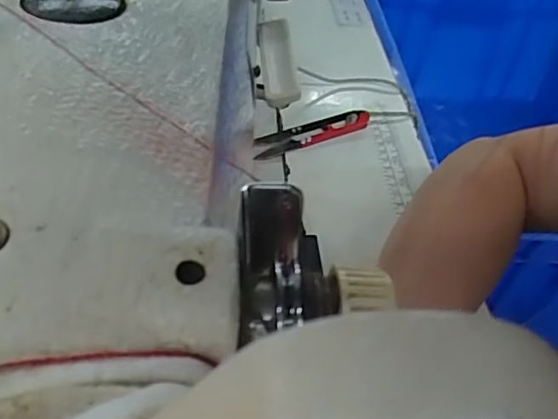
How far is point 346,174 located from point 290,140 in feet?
0.179

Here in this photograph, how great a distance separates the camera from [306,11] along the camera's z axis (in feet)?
2.003

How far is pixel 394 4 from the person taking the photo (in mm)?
878

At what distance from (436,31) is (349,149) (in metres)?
0.559

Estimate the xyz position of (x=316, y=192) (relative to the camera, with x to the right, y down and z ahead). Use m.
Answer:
(0.027, -0.012, 0.407)

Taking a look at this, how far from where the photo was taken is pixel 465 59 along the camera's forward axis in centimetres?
96.2

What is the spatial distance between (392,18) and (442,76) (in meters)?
0.150

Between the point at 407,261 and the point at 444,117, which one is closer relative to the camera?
the point at 407,261

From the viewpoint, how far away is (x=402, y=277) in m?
0.293

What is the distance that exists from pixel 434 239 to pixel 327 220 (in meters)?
0.094

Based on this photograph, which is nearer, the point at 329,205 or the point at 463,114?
the point at 329,205

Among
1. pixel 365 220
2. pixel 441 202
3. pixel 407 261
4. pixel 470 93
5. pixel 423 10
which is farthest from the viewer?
pixel 470 93

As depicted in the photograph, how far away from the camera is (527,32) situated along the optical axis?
0.957 metres

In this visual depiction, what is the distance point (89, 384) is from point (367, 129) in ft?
1.400

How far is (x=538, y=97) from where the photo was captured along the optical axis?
1019 millimetres

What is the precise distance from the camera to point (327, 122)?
46.7 centimetres

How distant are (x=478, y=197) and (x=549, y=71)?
0.793 m

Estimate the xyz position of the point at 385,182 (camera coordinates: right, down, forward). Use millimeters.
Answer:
(80, -20, 429)

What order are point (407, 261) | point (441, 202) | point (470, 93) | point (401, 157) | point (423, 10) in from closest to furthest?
1. point (407, 261)
2. point (441, 202)
3. point (401, 157)
4. point (423, 10)
5. point (470, 93)

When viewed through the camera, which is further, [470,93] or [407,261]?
[470,93]

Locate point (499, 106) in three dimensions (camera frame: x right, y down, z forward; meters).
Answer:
(0.393, -0.184, 1.014)

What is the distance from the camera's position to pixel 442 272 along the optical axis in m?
0.305

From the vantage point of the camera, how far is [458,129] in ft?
3.337
